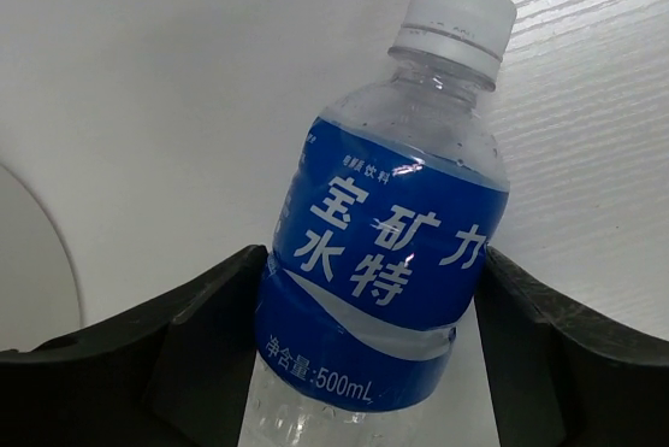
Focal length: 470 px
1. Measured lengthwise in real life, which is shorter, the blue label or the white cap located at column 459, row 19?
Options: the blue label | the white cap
the white cap
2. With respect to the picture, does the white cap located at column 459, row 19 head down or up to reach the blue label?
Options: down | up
down
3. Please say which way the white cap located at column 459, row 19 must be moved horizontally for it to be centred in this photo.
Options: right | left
left
